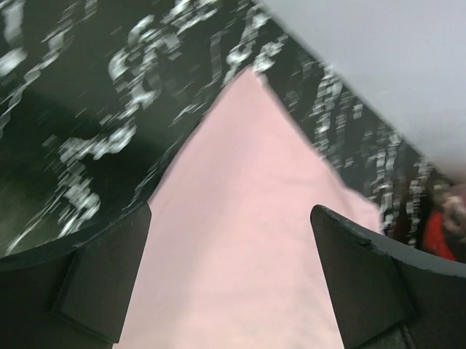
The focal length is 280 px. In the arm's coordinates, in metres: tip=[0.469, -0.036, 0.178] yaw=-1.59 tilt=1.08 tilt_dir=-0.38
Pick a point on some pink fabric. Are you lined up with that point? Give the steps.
Pink fabric: at (230, 276)
Where the gripper would land, going straight down: (140, 209)
Offset right in the picture ≈ 0.112 m
Offset up in the picture ≈ -0.081 m
Picture right, in the arm's axes = (cos(yaw), sin(yaw)) = (cos(-1.59), sin(-1.59)) = (-0.019, -1.000)
Picture up, in the arm's axes = (-sin(yaw), cos(yaw)) = (1.000, -0.019)
Move = offset right · picture right + offset up · picture up = 0.112 · (-0.019, -1.000) + (-0.081) · (1.000, -0.019) = (-0.083, -0.110) m
New position = tip + move = (0.469, -0.036) + (-0.083, -0.110) = (0.386, -0.146) m
Distance to move = √((-0.083)² + (-0.110)²) = 0.138 m
Lined up (within 0.02 m)? 0.138 ≥ 0.02, so no
